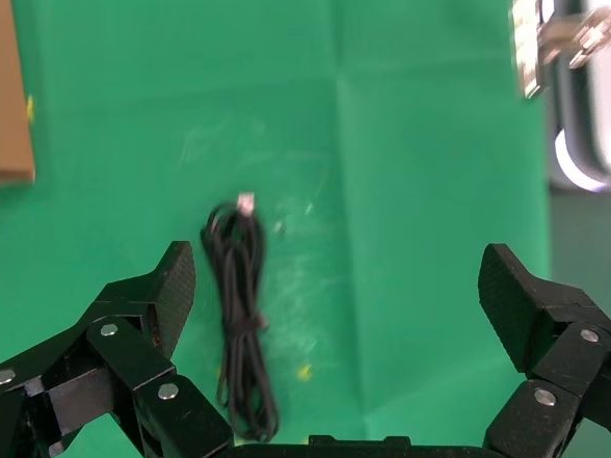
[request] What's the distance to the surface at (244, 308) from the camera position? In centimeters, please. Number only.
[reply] 31.5
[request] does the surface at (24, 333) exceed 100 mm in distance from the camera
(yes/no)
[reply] Yes
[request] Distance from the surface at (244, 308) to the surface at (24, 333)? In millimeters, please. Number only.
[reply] 173
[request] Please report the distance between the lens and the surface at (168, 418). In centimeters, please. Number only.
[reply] 8.0
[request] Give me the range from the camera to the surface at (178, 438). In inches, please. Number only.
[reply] 3.0
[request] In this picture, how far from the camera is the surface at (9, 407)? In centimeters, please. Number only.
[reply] 8.4
